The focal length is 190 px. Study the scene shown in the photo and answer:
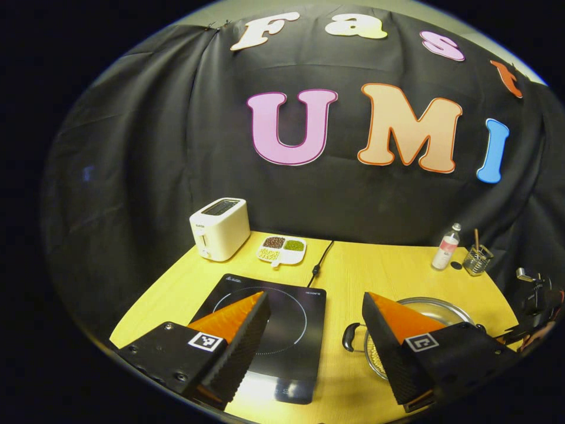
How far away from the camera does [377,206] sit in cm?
56.4

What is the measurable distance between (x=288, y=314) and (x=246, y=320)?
279 mm

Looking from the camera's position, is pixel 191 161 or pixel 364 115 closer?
pixel 364 115

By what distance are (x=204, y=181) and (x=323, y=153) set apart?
18.98 inches

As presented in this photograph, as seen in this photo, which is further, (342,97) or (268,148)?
(268,148)

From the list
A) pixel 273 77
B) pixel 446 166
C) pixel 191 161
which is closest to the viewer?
pixel 446 166

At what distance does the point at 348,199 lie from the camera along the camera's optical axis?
587 millimetres

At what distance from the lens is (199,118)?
24.13 inches

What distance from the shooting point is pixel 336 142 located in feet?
1.68

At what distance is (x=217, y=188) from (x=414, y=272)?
797 mm

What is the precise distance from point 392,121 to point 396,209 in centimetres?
33.3

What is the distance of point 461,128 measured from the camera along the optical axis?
0.32 metres

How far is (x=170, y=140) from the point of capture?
2.025 ft

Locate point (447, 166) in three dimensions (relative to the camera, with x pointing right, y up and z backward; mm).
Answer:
(506, 171, -402)

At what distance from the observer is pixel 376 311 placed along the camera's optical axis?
0.326 feet

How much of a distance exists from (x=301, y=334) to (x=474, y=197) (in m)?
0.74

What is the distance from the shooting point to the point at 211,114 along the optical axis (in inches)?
23.46

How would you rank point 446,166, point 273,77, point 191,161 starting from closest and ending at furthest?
1. point 446,166
2. point 273,77
3. point 191,161

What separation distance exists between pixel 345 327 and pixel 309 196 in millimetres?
464

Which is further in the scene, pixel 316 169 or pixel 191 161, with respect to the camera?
pixel 191 161

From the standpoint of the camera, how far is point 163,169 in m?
0.64

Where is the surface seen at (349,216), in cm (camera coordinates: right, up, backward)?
(22.7, -1.7, -61.2)

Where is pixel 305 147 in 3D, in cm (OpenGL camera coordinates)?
(6.5, 23.0, -55.5)
